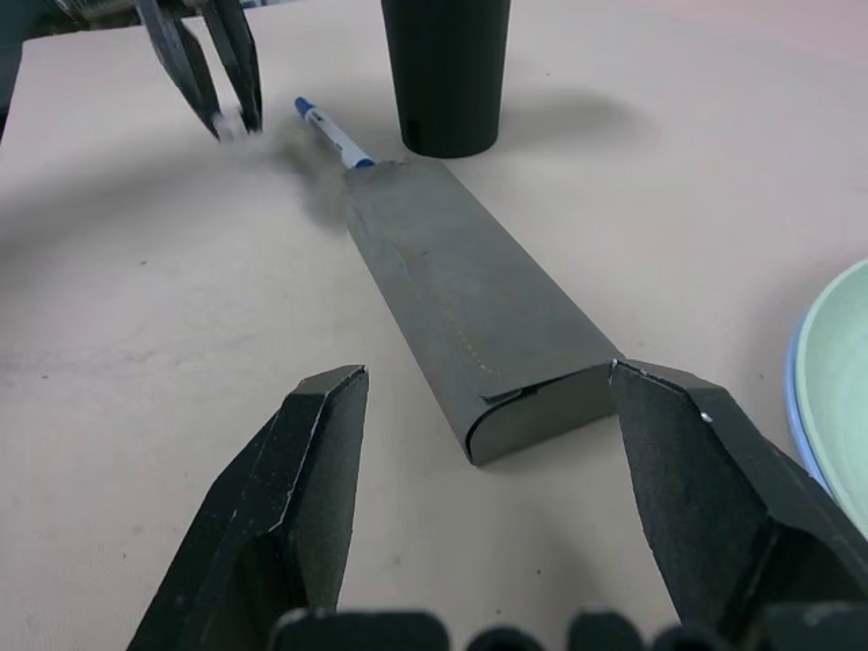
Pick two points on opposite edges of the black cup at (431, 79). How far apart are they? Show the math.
Real size ≈ 5.7 cm
Edges: (393, 79), (502, 79)
Apparent size = 502 − 393 = 109 px
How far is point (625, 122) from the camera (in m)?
0.321
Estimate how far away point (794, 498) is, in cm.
6.3
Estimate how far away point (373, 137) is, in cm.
32.3
